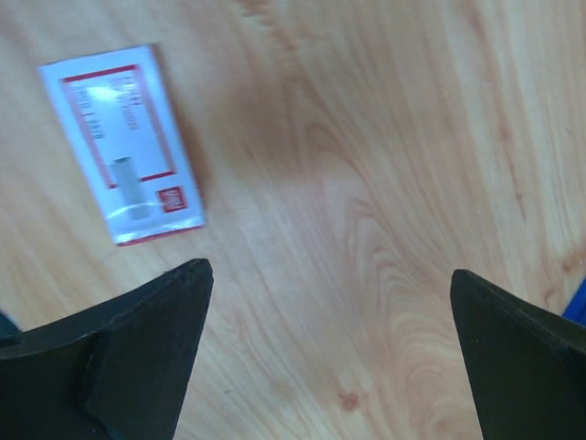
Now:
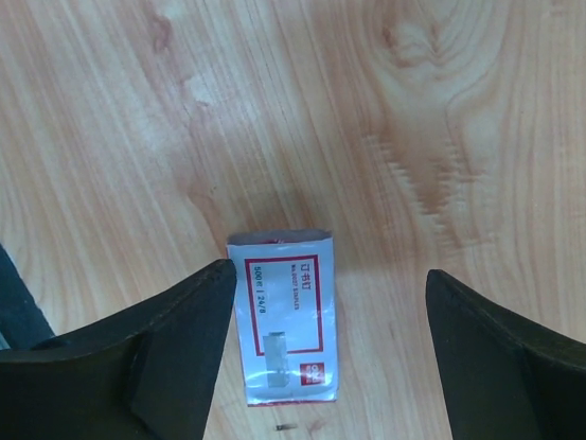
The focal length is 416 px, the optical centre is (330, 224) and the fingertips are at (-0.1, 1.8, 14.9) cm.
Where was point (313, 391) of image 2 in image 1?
[176, 218]
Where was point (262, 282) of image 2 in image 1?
[89, 103]
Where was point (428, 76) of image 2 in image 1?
out of view
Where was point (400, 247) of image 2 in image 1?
[231, 52]
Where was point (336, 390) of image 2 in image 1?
[202, 215]
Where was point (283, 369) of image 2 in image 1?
[142, 200]
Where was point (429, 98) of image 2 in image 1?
out of view
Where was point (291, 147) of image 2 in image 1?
out of view
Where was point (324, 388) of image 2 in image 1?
[188, 213]
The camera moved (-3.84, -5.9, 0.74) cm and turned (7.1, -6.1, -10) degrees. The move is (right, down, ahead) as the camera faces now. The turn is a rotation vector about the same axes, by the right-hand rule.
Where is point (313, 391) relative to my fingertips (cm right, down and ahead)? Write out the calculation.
In image 1: (176, 218)
Lens distortion: small
Corrected for the turn = (176, 218) rotated by (-7.1, 6.1, 10) degrees = (223, 247)
Parallax in y = 247 - 391 = -144 px
Pixels from centre = 247 - 224 = 23 px
Depth = (focal length * move down - pixels from centre * move ahead) / parallax = (416 * (-5.9) - 23 * 0.74) / (-144) = (-2454.4 - 17.02) / (-144) = -2471.42 / (-144) = 17.2 cm
Right of the camera = (x - centre x) * depth / focal length = (313 - 330) * 17.2 / 416 = -0.7 cm
Down from the camera = (y - centre y) * depth / focal length = (391 - 224) * 17.2 / 416 = 6.9 cm
From the fingertips = (right, down, depth) - fingertips = (-0.7, 6.9, 17.2) - (-0.1, 1.8, 14.9) = (-0.6, 5.1, 2.3) cm
Would closing now pinch that exact spot? no
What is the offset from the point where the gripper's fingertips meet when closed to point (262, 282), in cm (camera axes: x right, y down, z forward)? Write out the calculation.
In image 1: (89, 103)
Lens distortion: small
Corrected for the turn = (89, 103) rotated by (-7.1, 6.1, 10) degrees = (169, 129)
Parallax in y = 129 - 282 = -153 px
Pixels from centre = 129 - 224 = -95 px
Depth = (focal length * move down - pixels from centre * move ahead) / parallax = (416 * (-5.9) - (-95) * 0.74) / (-153) = (-2454.4 - (-70.3)) / (-153) = -2384.1 / (-153) = 15.6 cm
Right of the camera = (x - centre x) * depth / focal length = (262 - 330) * 15.6 / 416 = -2.5 cm
Down from the camera = (y - centre y) * depth / focal length = (282 - 224) * 15.6 / 416 = 2.2 cm
From the fingertips = (right, down, depth) - fingertips = (-2.5, 2.2, 15.6) - (-0.1, 1.8, 14.9) = (-2.4, 0.4, 0.7) cm
Would closing now pinch that exact spot? maybe
